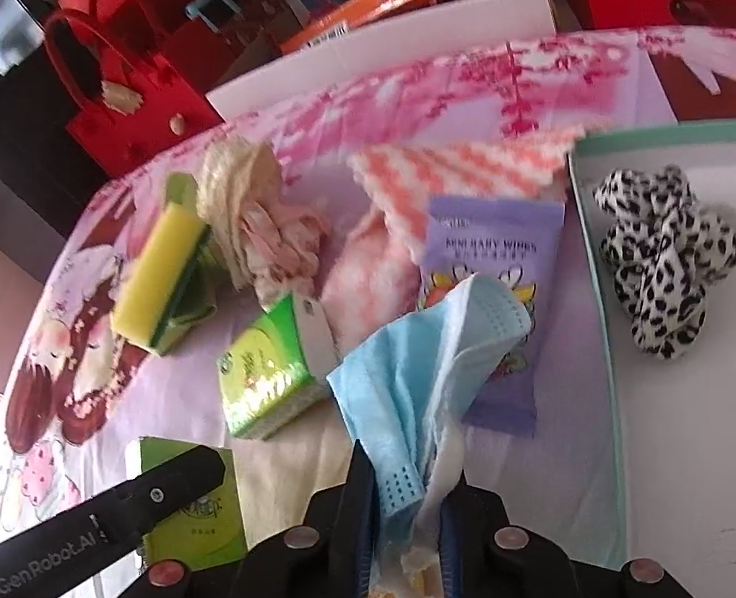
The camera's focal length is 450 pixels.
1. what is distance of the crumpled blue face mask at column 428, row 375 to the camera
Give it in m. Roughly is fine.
about 0.13 meters
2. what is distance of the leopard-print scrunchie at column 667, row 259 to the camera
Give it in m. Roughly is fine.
about 0.12 meters
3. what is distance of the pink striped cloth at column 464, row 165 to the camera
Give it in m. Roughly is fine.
about 0.22 meters
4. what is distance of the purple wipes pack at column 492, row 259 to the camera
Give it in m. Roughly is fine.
about 0.19 meters
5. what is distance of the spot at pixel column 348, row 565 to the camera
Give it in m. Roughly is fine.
about 0.07 meters
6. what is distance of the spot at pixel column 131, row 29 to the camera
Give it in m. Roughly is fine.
about 0.50 meters
